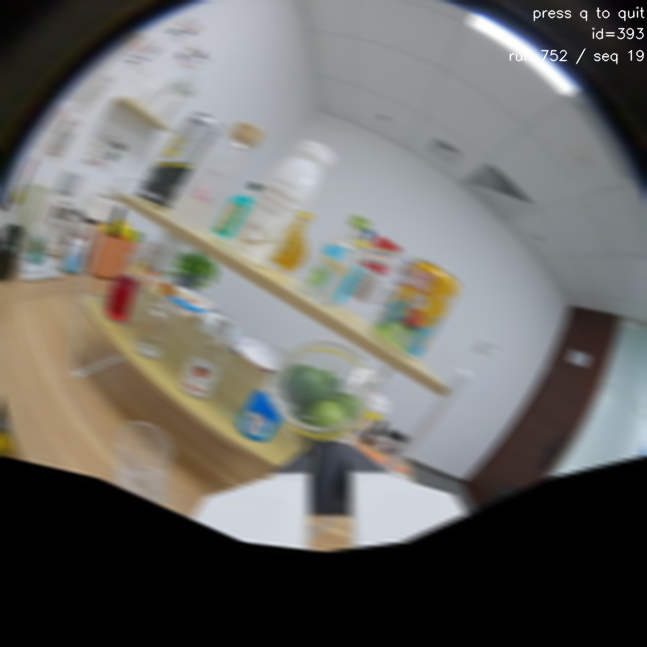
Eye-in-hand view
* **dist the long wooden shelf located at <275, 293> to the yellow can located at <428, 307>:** 14 cm.
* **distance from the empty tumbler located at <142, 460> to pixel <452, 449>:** 280 cm.
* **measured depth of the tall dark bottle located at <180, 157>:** 22 cm.
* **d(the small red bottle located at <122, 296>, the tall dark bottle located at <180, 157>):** 20 cm.
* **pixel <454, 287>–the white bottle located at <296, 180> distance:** 19 cm.
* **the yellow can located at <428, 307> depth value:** 22 cm.
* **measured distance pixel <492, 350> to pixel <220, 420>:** 250 cm.
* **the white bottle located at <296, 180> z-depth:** 22 cm.
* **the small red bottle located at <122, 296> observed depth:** 26 cm.
